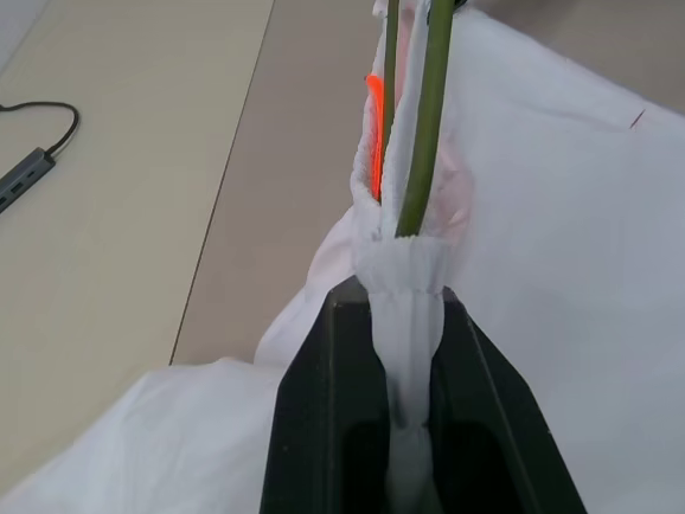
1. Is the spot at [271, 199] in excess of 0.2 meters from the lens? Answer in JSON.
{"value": true}
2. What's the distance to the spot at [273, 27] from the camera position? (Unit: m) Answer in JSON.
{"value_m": 0.455}
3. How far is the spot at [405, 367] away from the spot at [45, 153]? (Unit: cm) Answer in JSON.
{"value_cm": 49.1}
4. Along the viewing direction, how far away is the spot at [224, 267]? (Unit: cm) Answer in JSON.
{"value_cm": 31.9}
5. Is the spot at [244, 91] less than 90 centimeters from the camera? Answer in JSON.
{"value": true}
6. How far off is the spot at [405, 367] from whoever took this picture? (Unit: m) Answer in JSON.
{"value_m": 0.064}
